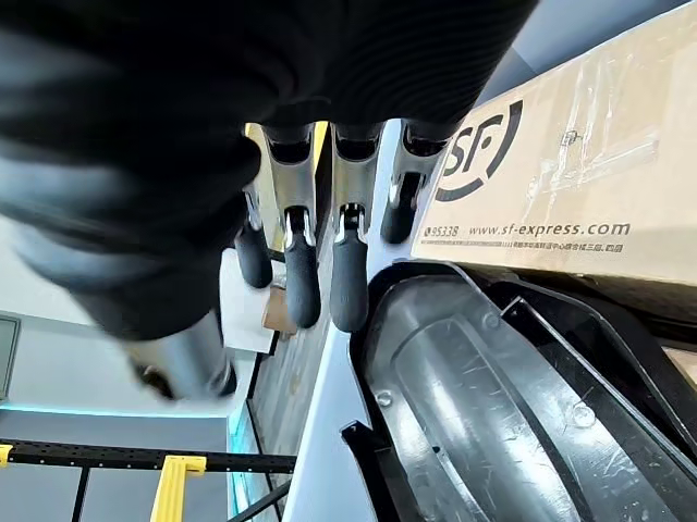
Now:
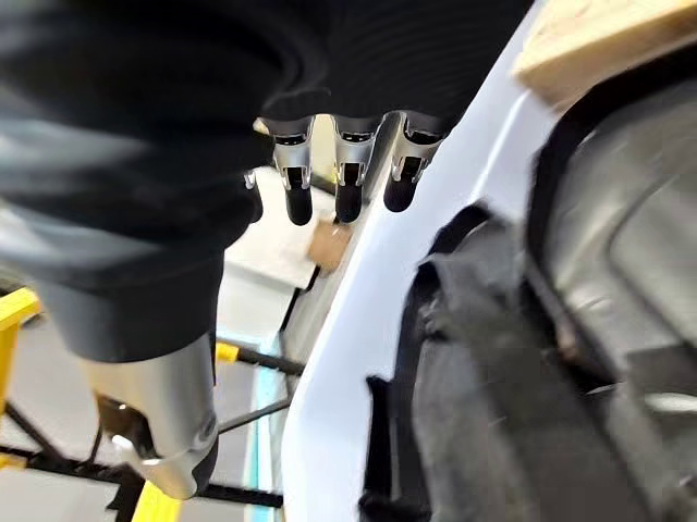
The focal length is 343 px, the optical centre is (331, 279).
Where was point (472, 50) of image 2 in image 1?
on the gripper
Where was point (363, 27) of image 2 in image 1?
on the gripper
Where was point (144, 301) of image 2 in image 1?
on the gripper
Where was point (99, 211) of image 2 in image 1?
on the gripper
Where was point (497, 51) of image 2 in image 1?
on the gripper
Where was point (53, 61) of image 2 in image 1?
on the gripper
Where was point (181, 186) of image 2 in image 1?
on the gripper
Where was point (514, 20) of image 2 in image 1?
on the gripper
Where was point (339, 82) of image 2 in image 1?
on the gripper
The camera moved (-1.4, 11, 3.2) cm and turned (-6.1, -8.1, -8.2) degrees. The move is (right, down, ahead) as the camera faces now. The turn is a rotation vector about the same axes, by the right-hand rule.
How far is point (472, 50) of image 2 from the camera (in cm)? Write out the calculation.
Same point in image 1: it moves with the camera, so can't triangulate
Depth by eye ≈ 6.8 cm
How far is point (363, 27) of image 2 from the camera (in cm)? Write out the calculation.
Same point in image 1: it moves with the camera, so can't triangulate
Depth by eye ≈ 6.1 cm
